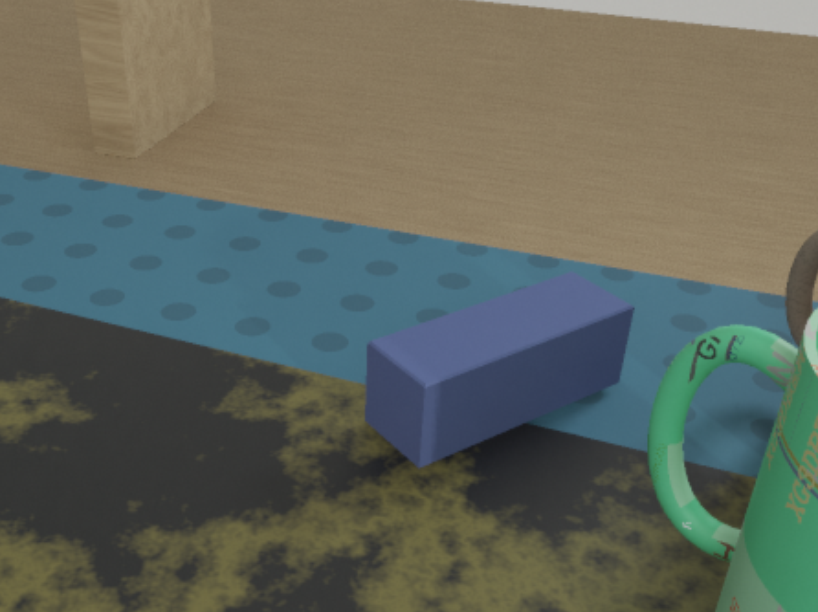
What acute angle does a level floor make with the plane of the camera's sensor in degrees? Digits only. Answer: 60
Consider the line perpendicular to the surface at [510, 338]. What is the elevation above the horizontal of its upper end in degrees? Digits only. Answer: 90
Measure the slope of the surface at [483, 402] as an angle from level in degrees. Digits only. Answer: 90
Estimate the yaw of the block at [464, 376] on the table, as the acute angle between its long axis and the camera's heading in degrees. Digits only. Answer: 52
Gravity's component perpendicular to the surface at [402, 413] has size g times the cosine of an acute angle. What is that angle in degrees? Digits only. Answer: 90
